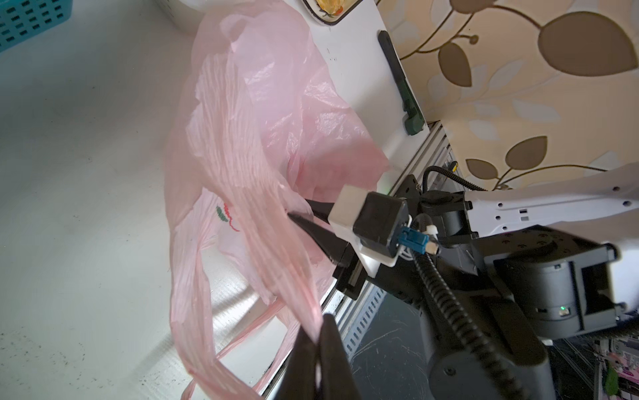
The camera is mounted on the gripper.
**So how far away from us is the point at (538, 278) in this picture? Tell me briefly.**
Estimated at 17.3 centimetres.

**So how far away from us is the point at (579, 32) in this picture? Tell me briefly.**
Estimated at 38.8 centimetres.

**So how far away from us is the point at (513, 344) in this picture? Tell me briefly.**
Estimated at 14.7 centimetres.

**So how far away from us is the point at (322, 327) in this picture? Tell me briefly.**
Estimated at 8.1 centimetres.

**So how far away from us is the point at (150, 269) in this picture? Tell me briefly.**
Estimated at 24.8 centimetres.

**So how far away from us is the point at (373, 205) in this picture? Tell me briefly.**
Estimated at 14.2 centimetres.

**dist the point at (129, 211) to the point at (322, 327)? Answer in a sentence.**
I get 26.1 centimetres.

